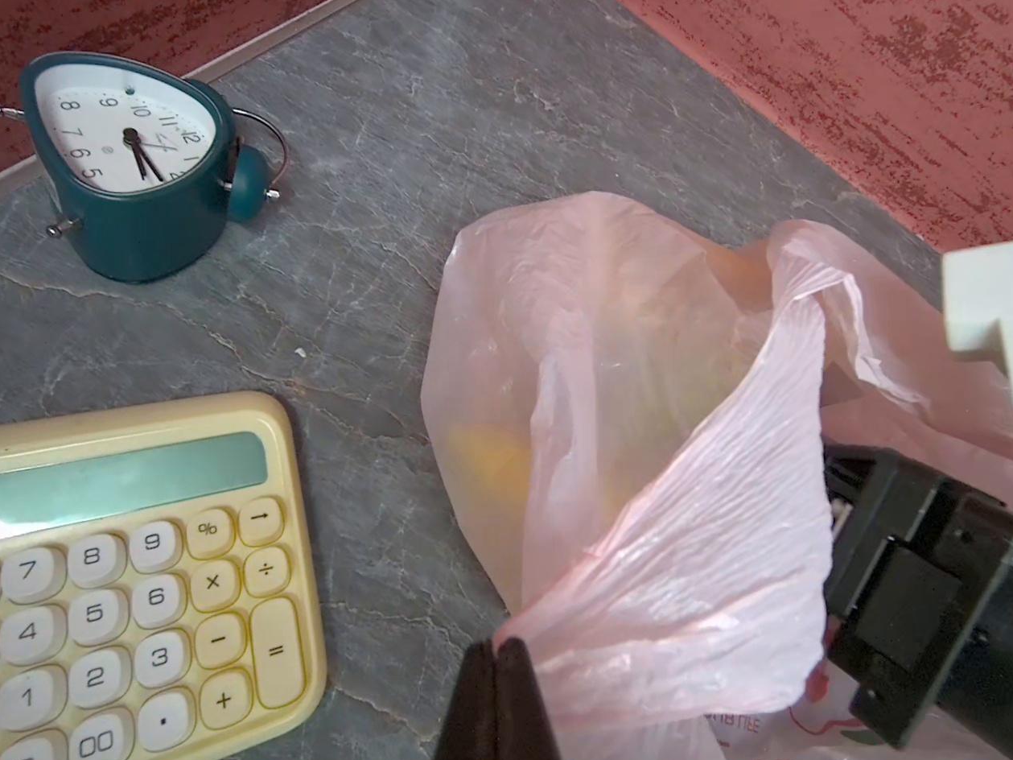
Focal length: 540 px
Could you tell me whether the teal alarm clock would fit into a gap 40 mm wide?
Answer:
No.
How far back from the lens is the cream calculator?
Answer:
191 mm, roughly.
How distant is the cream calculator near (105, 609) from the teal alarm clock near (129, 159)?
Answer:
About 179 mm, straight-line.
